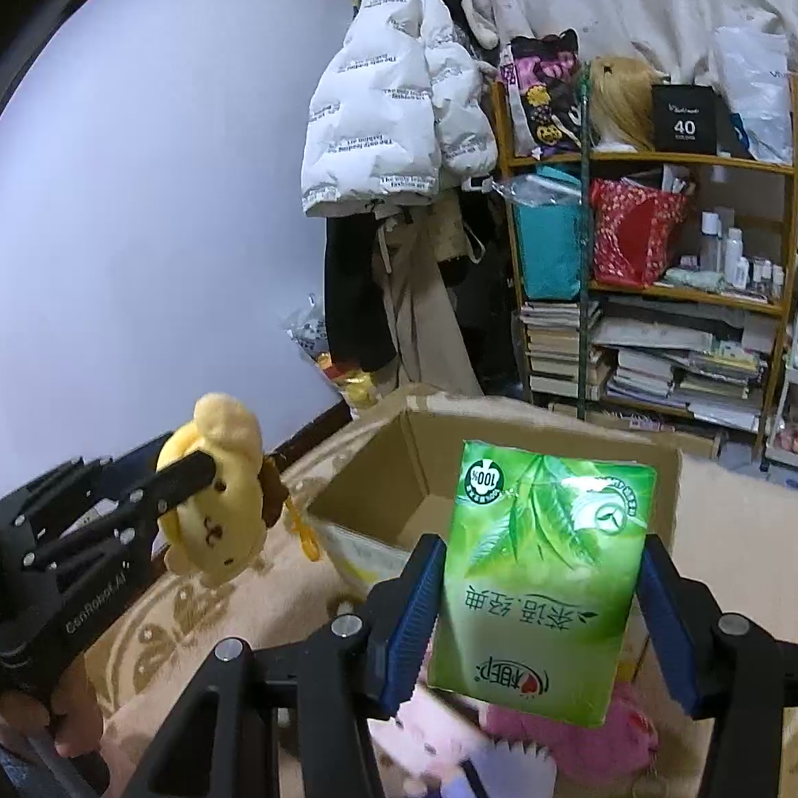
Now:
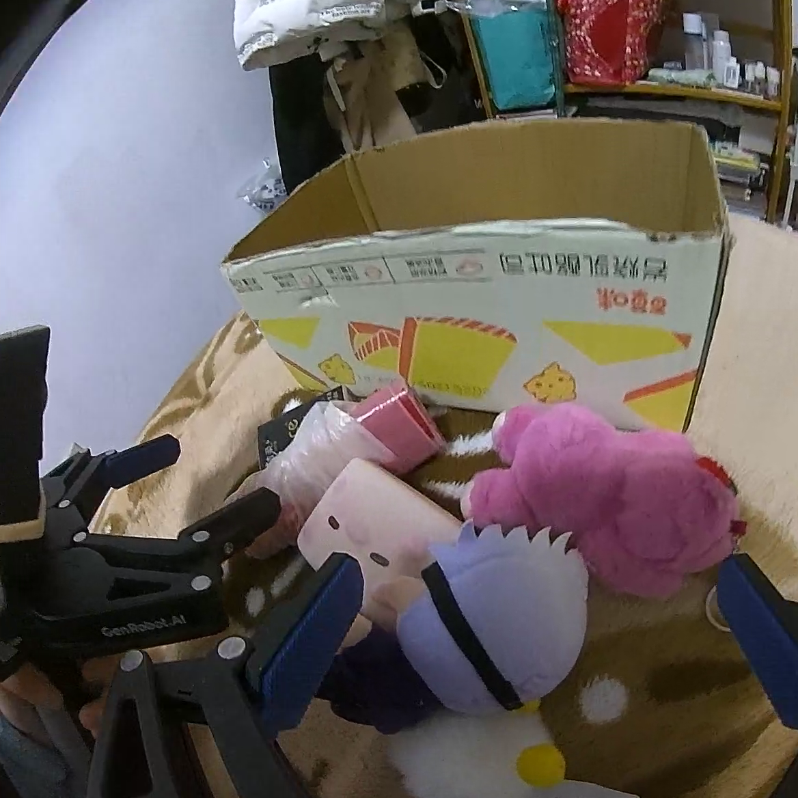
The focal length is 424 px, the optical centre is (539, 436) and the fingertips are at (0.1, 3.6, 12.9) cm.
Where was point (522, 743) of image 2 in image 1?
out of view
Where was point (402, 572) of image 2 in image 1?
[445, 759]
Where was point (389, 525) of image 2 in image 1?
[437, 730]
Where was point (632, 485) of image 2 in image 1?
[587, 725]
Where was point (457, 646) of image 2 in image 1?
out of view
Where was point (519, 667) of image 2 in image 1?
out of view
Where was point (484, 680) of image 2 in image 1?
out of view
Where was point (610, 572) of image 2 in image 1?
[571, 770]
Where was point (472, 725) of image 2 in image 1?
out of view
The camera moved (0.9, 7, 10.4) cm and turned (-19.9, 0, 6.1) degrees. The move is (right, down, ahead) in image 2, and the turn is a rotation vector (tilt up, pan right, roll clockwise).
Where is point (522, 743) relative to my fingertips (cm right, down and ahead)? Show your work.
Same point in image 1: out of view, so can't triangulate
Depth ≈ 11.9 cm
Right of the camera ≈ -0.6 cm
Down from the camera ≈ 10.7 cm
Offset = (right, down, depth) − fingertips = (-0.6, 10.7, 11.9) − (0.1, 3.6, 12.9) = (-0.7, 7.1, -1.0) cm
If I closed now, would that point be between the fingertips? no
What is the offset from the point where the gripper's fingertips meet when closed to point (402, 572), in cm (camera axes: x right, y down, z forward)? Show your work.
Same point in image 1: (445, 759)
Lens distortion: too large to triangulate
Depth ≈ 14.3 cm
Right of the camera ≈ -5.0 cm
Down from the camera ≈ 5.0 cm
Offset = (right, down, depth) − fingertips = (-5.0, 5.0, 14.3) − (0.1, 3.6, 12.9) = (-5.1, 1.4, 1.4) cm
If I closed now, would that point be between the fingertips? no
